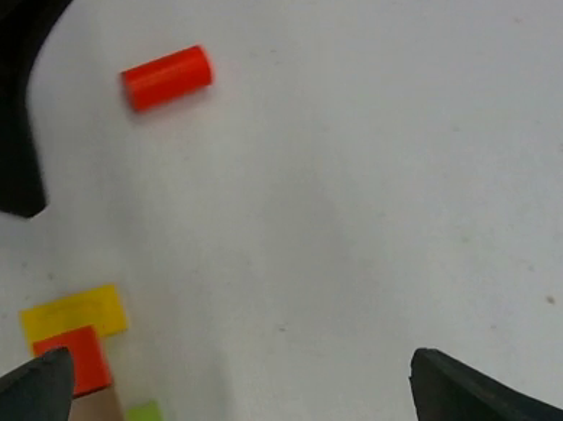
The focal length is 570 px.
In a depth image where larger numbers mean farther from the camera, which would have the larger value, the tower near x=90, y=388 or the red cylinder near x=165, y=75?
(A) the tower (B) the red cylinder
(B)
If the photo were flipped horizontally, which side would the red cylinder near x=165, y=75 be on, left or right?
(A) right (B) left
(A)
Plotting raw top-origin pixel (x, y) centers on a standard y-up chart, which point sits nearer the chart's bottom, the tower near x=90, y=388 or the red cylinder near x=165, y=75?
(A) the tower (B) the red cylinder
(B)
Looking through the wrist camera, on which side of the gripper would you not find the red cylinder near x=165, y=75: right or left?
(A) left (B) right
(B)
